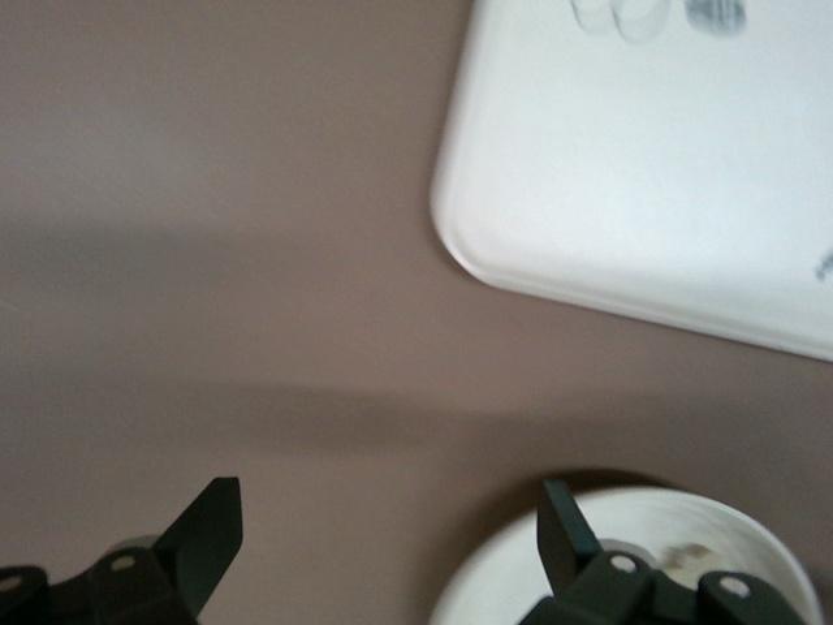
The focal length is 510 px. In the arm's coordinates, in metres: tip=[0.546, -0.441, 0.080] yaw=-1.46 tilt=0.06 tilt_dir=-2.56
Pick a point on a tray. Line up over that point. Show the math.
Tray: at (651, 169)
Going straight down, the gripper lands at: (395, 419)
Error right in the picture ≈ 0.121 m
Error up in the picture ≈ 0.118 m
Picture right, in the arm's axes = (cos(yaw), sin(yaw)) = (cos(-1.46), sin(-1.46)) = (0.111, -0.994)
Picture up, in the arm's axes = (-sin(yaw), cos(yaw)) = (0.994, 0.111)
Move = error right × picture right + error up × picture up = 0.121 × (0.111, -0.994) + 0.118 × (0.994, 0.111) = (0.131, -0.107) m
Target = tip + move = (0.546, -0.441) + (0.131, -0.107) = (0.677, -0.548) m
Distance to move = √(0.131² + (-0.107)²) = 0.169 m
Already lined up (within 0.02 m)? 0.169 ≥ 0.02, so no
